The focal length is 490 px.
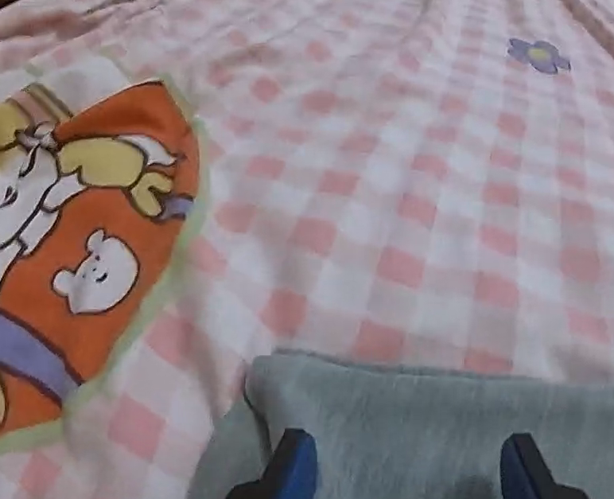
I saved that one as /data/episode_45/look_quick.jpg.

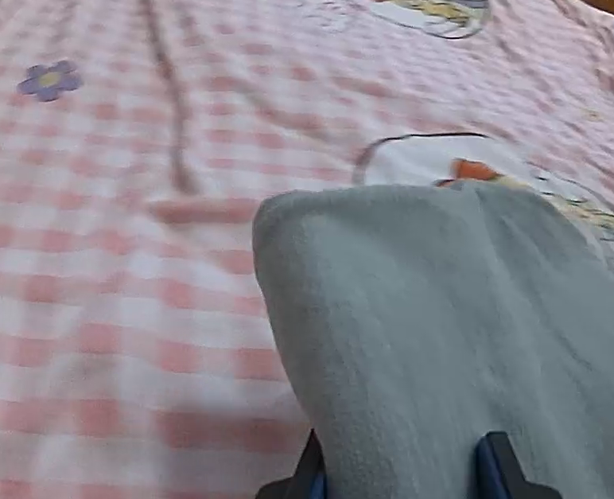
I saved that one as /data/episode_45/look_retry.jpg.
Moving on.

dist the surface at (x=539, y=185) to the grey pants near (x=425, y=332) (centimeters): 36.3
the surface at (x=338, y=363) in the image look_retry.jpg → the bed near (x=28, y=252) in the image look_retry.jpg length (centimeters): 20.0
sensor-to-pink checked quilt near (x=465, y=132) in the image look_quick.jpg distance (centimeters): 25.4
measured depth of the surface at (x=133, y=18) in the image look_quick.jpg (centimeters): 39.7
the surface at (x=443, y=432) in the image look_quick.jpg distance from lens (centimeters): 13.0
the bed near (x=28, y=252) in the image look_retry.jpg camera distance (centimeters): 23.2
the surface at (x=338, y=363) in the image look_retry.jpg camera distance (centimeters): 11.3
